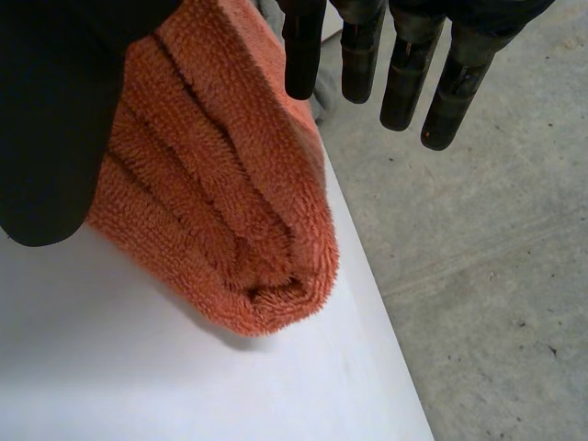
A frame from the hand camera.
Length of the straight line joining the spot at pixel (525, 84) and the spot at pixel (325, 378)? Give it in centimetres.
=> 56.6 centimetres
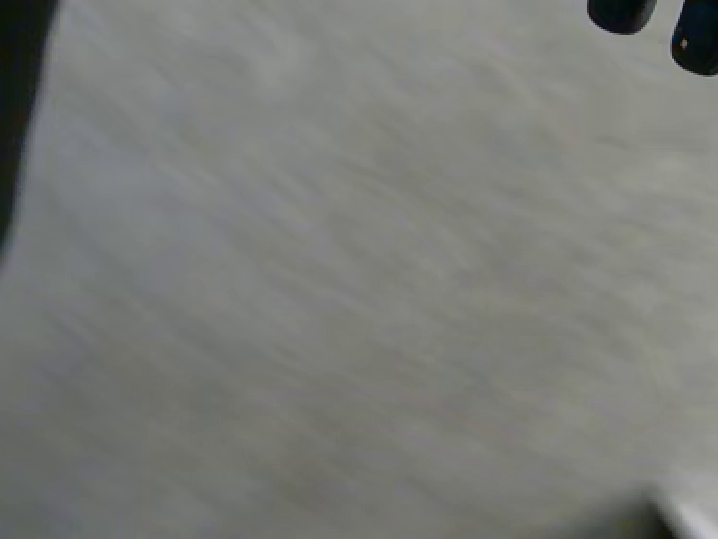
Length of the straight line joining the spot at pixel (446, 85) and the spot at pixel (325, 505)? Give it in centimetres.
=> 54.8 centimetres
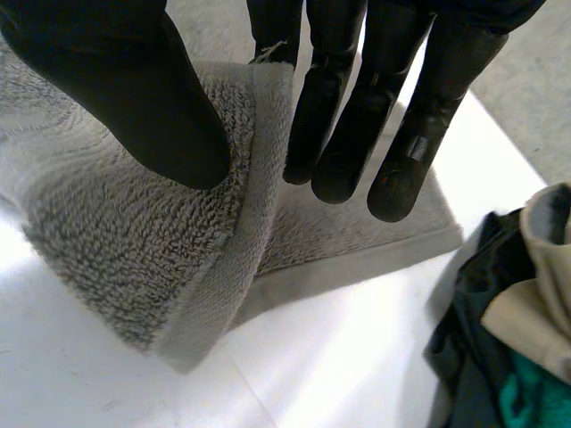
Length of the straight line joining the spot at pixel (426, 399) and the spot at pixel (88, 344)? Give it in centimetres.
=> 19.6 centimetres
